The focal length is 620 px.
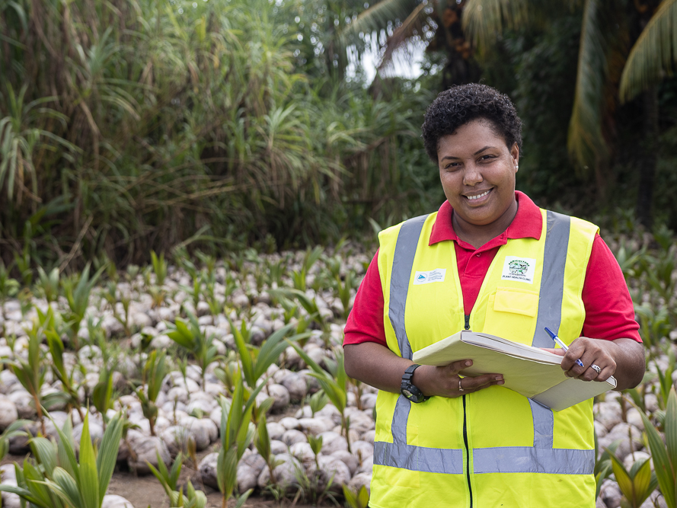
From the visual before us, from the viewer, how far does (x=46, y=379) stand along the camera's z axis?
2.56 meters

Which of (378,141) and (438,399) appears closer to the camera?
(438,399)

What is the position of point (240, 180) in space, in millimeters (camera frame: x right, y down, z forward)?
(-815, -606, 5127)

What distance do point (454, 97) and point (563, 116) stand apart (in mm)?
8191

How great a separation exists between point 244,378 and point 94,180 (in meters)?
2.73

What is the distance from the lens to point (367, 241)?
5586 mm

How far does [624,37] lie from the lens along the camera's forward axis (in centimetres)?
708

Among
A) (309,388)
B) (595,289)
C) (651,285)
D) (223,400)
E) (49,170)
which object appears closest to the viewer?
(595,289)

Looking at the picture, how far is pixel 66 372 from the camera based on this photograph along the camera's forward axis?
7.79ft

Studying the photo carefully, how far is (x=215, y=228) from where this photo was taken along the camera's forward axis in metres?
5.33

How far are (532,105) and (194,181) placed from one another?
5.70m

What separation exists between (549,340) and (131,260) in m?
4.22

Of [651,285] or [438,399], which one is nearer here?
[438,399]

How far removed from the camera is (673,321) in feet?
10.5

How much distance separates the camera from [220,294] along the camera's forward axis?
3931 mm

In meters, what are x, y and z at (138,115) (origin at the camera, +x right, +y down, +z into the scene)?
(-1.44, -1.00, 4.46)

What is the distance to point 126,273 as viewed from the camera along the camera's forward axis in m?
4.56

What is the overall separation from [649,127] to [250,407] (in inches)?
273

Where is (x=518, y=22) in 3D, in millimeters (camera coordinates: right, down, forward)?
(2019, -2592, 6997)

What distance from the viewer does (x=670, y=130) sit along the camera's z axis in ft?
25.5

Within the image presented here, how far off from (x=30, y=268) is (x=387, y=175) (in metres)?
3.47

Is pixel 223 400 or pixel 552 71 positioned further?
pixel 552 71

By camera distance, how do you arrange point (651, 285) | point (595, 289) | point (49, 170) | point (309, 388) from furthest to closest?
1. point (49, 170)
2. point (651, 285)
3. point (309, 388)
4. point (595, 289)
